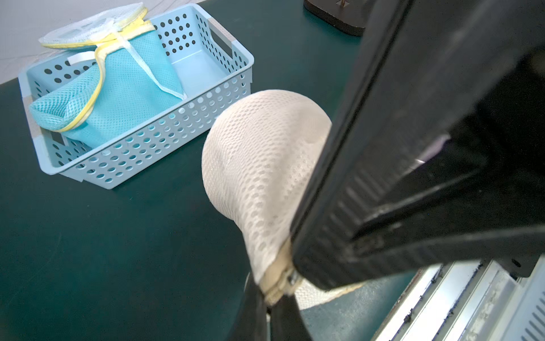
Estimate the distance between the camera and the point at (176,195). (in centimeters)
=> About 28.7 cm
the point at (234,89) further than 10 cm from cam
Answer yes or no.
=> Yes
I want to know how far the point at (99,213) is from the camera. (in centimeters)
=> About 27.5 cm
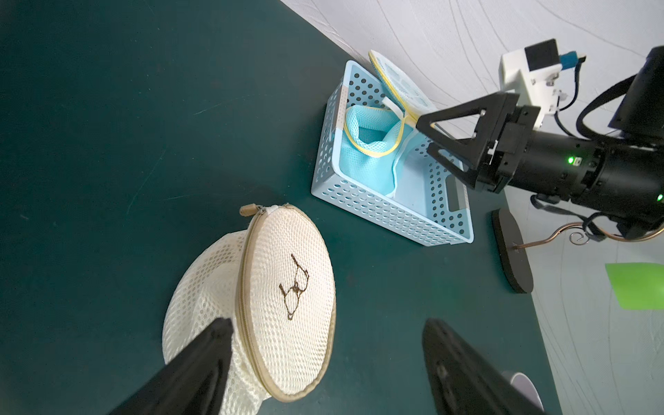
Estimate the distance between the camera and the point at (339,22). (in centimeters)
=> About 50.3 cm
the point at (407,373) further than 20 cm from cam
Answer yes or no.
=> Yes
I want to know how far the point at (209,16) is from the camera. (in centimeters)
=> About 34.9 cm
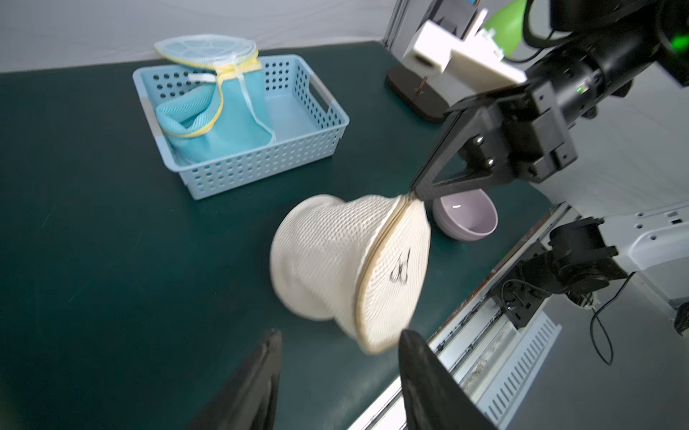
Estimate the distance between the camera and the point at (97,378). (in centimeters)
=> About 25.5 cm
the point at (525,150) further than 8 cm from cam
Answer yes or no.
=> Yes
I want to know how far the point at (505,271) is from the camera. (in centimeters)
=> About 46.1 cm
